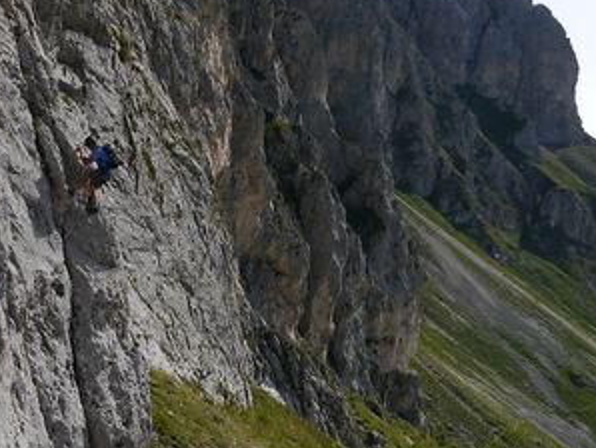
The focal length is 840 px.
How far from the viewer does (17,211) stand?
24267 millimetres

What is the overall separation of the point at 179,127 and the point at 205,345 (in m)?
15.5

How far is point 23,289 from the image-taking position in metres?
22.8

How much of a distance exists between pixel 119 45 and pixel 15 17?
17.1 meters

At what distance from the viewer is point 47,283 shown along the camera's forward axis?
23.9m

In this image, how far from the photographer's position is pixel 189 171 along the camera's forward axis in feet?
184

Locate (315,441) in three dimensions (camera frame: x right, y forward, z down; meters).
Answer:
(0.96, 58.57, 14.94)

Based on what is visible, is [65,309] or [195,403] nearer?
[65,309]

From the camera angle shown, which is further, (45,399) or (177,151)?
(177,151)

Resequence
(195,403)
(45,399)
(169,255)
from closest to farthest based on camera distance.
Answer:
(45,399)
(195,403)
(169,255)

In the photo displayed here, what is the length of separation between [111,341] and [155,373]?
1513cm

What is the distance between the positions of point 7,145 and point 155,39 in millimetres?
38342

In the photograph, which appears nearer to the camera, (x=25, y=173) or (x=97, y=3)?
(x=25, y=173)

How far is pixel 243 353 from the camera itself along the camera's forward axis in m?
58.6

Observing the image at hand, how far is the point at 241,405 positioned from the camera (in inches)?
1964

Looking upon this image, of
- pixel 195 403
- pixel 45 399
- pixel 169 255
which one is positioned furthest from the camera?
pixel 169 255

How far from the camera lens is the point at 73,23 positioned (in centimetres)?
4357

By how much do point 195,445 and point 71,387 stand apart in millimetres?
11653

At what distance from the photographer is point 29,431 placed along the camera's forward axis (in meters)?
20.8

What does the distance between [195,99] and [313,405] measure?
2620 centimetres

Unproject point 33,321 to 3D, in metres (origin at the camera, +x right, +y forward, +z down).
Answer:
(-7.47, 22.98, 2.72)

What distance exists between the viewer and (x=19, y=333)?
72.8 feet

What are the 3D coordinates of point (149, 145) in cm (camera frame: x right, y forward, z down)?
(-904, 4979, -474)
